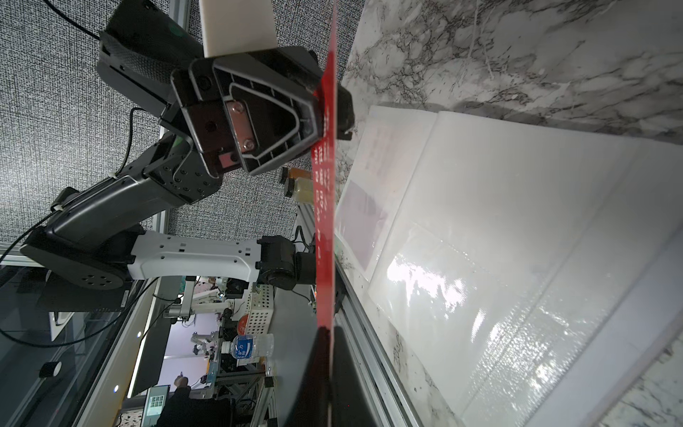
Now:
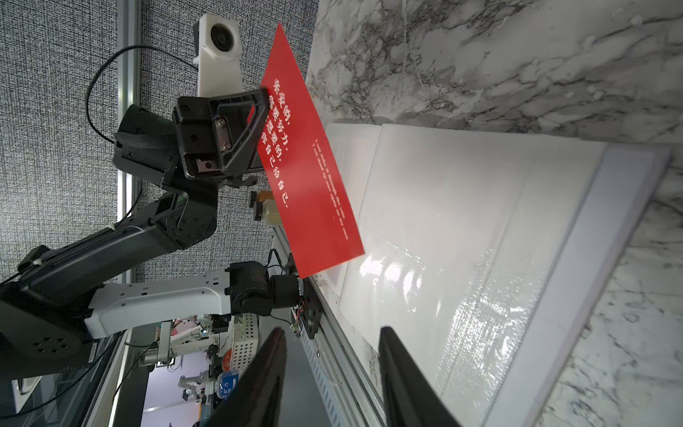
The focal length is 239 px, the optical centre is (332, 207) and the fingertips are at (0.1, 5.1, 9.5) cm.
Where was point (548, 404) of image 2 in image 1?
[603, 421]
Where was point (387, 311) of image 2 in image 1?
[422, 304]
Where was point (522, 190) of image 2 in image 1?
[607, 198]
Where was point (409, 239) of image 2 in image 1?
[457, 234]
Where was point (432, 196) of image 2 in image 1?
[491, 193]
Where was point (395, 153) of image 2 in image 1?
[452, 143]
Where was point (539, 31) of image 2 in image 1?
[657, 20]
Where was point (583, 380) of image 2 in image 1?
[652, 403]
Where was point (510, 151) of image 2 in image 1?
[595, 154]
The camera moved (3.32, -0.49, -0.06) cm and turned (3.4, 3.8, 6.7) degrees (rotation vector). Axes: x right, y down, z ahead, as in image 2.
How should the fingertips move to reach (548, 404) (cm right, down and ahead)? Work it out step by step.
Match in image 1: (603, 421)
Lens distortion: small
With the camera's turn undone = (603, 421) rotated by (-3.4, -3.8, -6.7) degrees = (604, 398)
Shift in x = 604 - 548 = 56 px
Pixels from centre = 604 - 332 = 272 px
Depth = (focal length · move right - pixels from centre · move ahead) / shift = (239 · 3.32 - 272 · (-0.06)) / 56 = (793.48 - (-16.32)) / 56 = 809.8 / 56 = 14.5 cm
Right of the camera ≈ 13.1 cm
Down from the camera ≈ 11.2 cm
Offset = (right, down, depth) - fingertips = (13.1, 11.2, 14.5) - (0.1, 5.1, 9.5) = (13.0, 6.1, 5.0) cm
Would the fingertips close on that exact spot? no
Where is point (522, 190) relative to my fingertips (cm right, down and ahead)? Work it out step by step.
Match in image 1: (607, 198)
Lens distortion: small
With the camera's turn undone = (607, 198) rotated by (-3.4, -3.8, -6.7) degrees = (570, 183)
Shift in x = 570 - 522 = 48 px
Pixels from centre = 570 - 332 = 238 px
Depth = (focal length · move right - pixels from centre · move ahead) / shift = (239 · 3.32 - 238 · (-0.06)) / 48 = (793.48 - (-14.28)) / 48 = 807.76 / 48 = 16.8 cm
Right of the camera = (x - centre x) · depth / focal length = (522 - 332) · 16.8 / 239 = 13.4 cm
Down from the camera = (y - centre y) · depth / focal length = (190 - 207) · 16.8 / 239 = -1.2 cm
Offset = (right, down, depth) - fingertips = (13.4, -1.2, 16.8) - (0.1, 5.1, 9.5) = (13.3, -6.3, 7.3) cm
Would the fingertips close on that exact spot? no
